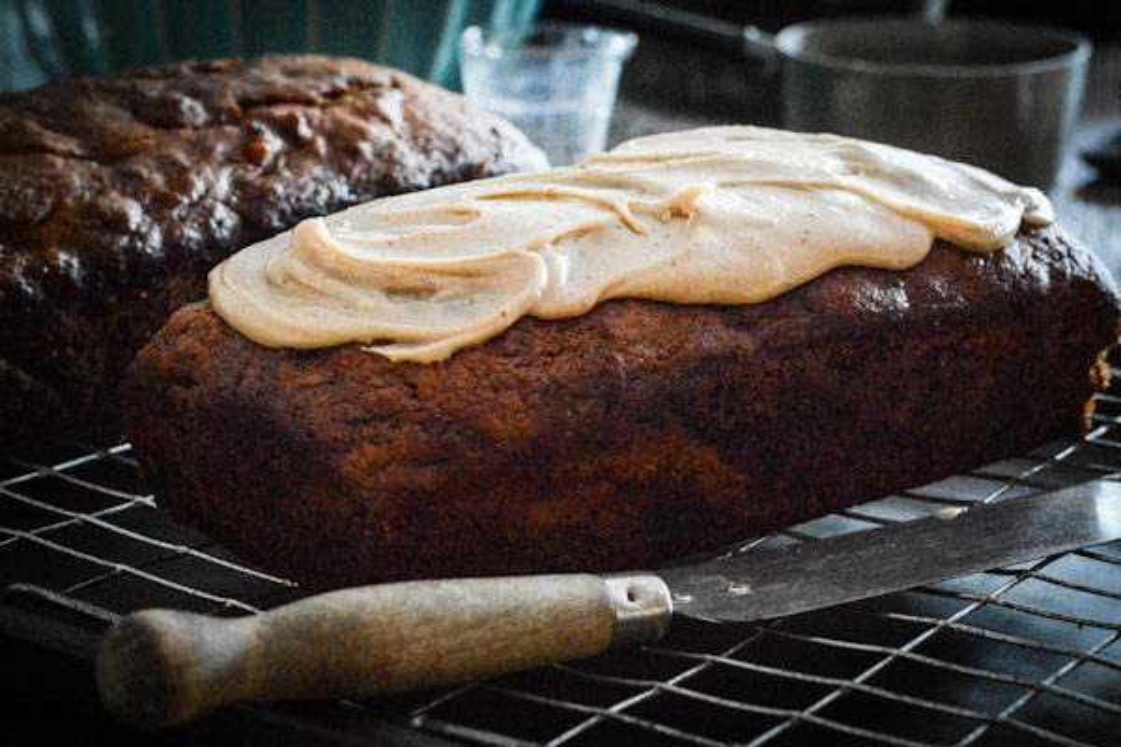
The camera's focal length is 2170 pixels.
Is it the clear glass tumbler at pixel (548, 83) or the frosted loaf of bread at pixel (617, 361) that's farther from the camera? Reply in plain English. Comparing the clear glass tumbler at pixel (548, 83) with the frosted loaf of bread at pixel (617, 361), the object at greater depth is the clear glass tumbler.
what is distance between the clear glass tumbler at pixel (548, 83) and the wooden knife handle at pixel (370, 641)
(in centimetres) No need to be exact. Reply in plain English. The real-world distance between the clear glass tumbler at pixel (548, 83) and the wooden knife handle at pixel (370, 641) is approximately 32 centimetres.
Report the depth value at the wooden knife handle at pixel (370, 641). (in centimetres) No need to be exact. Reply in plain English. The image puts the wooden knife handle at pixel (370, 641) at a depth of 40 centimetres.
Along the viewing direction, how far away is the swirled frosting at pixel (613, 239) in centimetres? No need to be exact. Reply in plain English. Looking through the camera, the swirled frosting at pixel (613, 239) is about 46 centimetres away.
